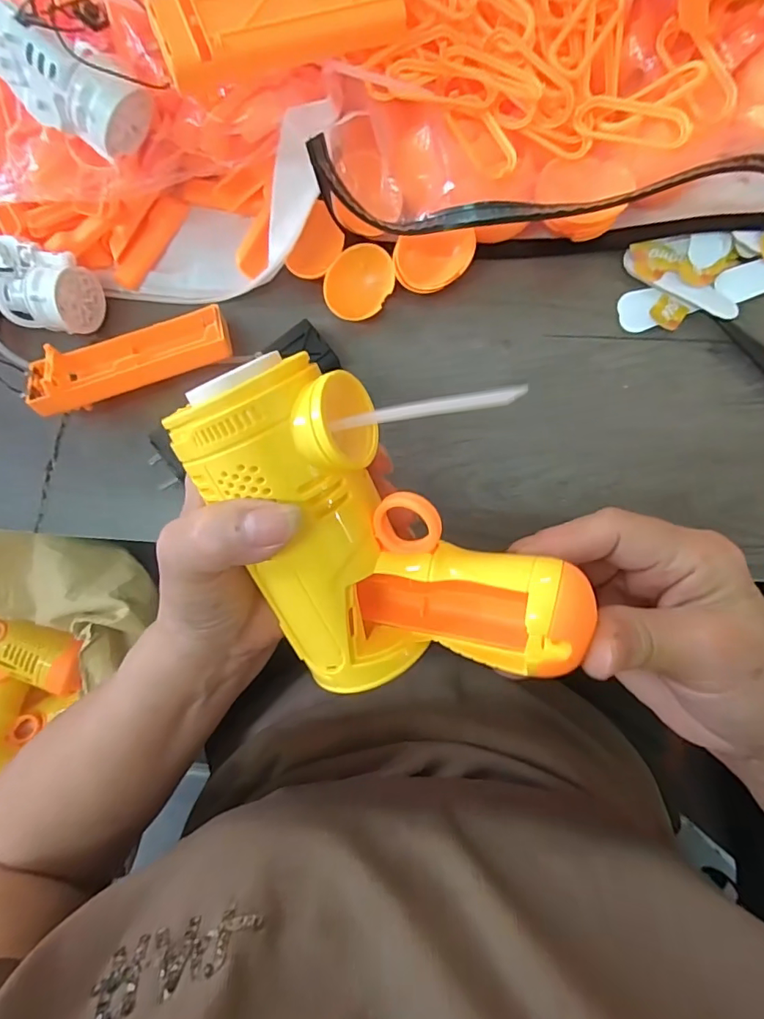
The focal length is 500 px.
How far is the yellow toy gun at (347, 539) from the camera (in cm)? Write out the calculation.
Opposite edges: (163, 422), (580, 663)
Physical size ≈ 16.6 cm
Size in pixels = sqrt((580 - 163)^2 + (663 - 422)^2) = 482 px
Depth = focal length * physical size / size in pixels = 500 * 16.6 / 482 = 17.2 cm
